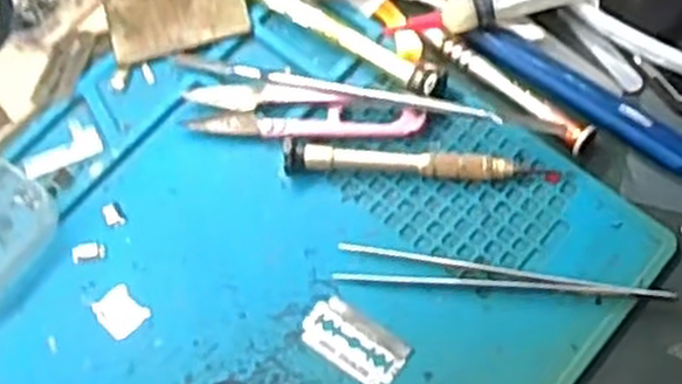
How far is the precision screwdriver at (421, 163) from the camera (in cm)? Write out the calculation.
Edge pixels: (284, 156), (556, 170)
True size across the line of sight ≈ 11.2 cm
Size in pixels = √((556 - 284)² + (170 - 156)²) = 272 px
Focal length ≈ 930 px
Distance = focal length × true size / size in pixels = 930 × 11.2 / 272 = 38.3 cm
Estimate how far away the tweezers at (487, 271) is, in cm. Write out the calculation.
Edge pixels: (365, 275), (663, 300)
True size across the line of sight ≈ 11.9 cm
Size in pixels = √((663 - 365)² + (300 - 275)²) = 299 px
Distance = focal length × true size / size in pixels = 930 × 11.9 / 299 = 37.0 cm
